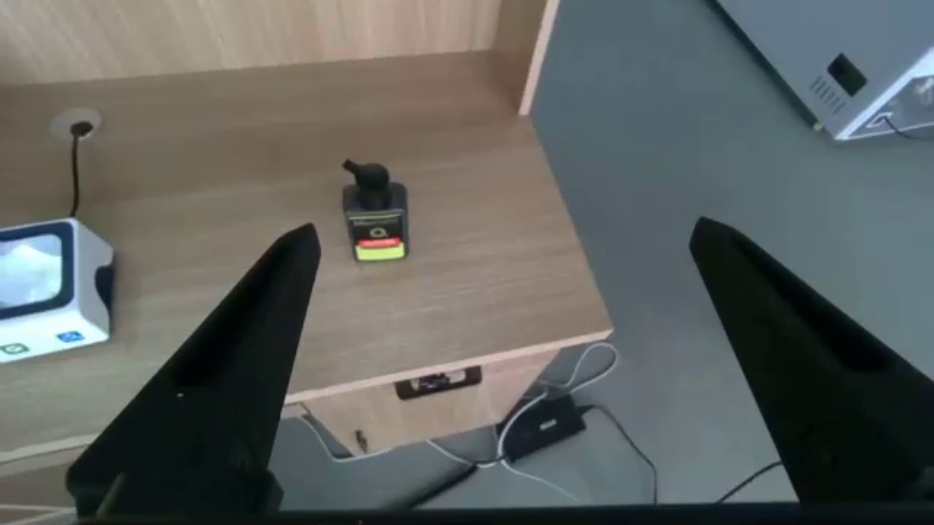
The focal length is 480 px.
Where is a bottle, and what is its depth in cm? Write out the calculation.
Pixel: (377, 196)
Edge pixels: (345, 211), (406, 208)
Size in pixels = sqrt((406 - 345)**2 + (211 - 208)**2) = 61 px
True size ~ 6.0 cm
Distance = focal length * true size / size in pixels = 480 * 6.0 / 61 = 47.2 cm
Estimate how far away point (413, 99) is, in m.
0.683
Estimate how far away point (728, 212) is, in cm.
158.4
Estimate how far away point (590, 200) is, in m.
1.544
